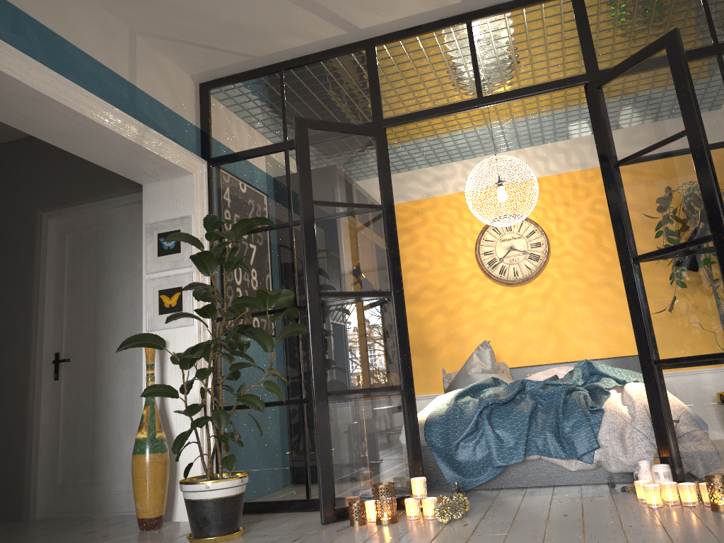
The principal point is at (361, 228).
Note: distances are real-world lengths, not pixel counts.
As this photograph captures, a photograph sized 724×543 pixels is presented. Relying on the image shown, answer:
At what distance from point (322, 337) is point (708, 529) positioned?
198 cm

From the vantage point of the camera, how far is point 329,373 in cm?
348

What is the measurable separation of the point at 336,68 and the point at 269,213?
1.11 m

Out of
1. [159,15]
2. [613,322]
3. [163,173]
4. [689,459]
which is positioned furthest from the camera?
[613,322]

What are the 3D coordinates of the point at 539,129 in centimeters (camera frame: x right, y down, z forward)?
(172, -97, 606)

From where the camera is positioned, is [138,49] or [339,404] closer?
[339,404]

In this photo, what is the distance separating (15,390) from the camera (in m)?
4.72

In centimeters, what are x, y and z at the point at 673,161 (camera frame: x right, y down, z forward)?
(161, -35, 323)

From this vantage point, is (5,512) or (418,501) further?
(5,512)

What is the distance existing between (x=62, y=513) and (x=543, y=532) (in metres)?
3.52

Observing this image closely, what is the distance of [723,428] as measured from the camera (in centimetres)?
294

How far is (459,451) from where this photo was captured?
12.8 feet

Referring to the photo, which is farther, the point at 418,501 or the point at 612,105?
the point at 612,105

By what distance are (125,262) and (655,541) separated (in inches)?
155

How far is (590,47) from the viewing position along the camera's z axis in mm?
3800

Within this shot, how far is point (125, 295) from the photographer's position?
4.75 metres

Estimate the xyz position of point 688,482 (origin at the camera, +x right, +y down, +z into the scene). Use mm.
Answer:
(1539, 1197, 2951)

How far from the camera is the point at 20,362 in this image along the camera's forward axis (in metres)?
4.77

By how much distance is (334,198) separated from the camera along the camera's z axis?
3.80m

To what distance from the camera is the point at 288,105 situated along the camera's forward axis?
441cm

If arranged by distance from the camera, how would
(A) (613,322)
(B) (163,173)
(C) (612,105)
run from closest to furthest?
1. (C) (612,105)
2. (B) (163,173)
3. (A) (613,322)

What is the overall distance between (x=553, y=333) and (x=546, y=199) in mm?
1337

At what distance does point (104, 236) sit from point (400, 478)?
298 cm
